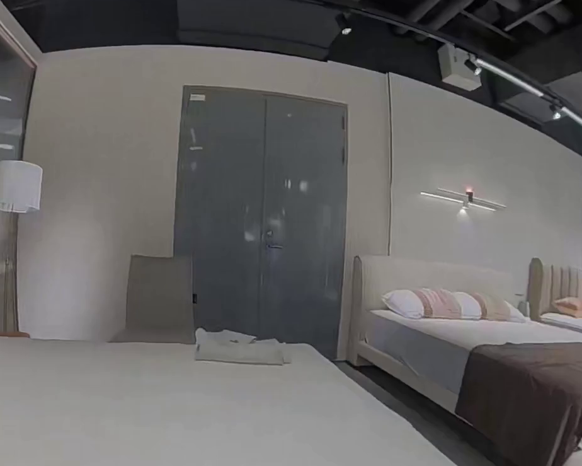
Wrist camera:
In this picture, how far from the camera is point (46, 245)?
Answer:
about 2.442 meters
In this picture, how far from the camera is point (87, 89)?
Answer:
about 2.675 meters
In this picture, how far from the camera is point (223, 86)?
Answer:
about 2.986 meters
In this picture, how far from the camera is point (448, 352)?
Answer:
about 1.792 meters
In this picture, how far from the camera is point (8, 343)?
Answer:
about 0.993 meters
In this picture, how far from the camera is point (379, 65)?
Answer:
about 3.421 meters
